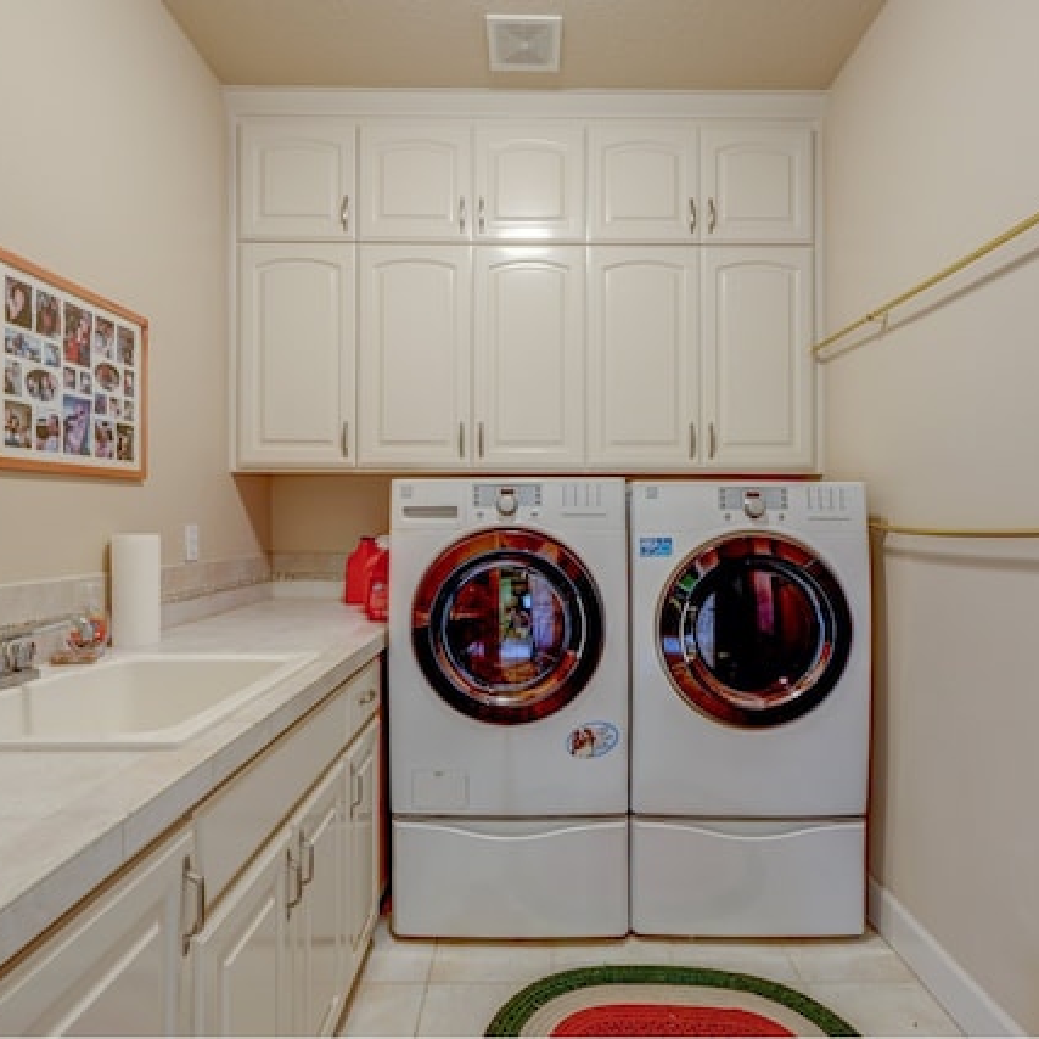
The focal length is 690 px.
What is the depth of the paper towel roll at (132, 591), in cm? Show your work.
Opposite edges: (134, 533), (136, 649)
True size ~ 29.1 cm
Size in the image = sqrt((136 - 134)**2 + (649 - 533)**2) = 116 px
Depth = focal length * true size / size in the image = 690 * 29.1 / 116 = 173.1 cm
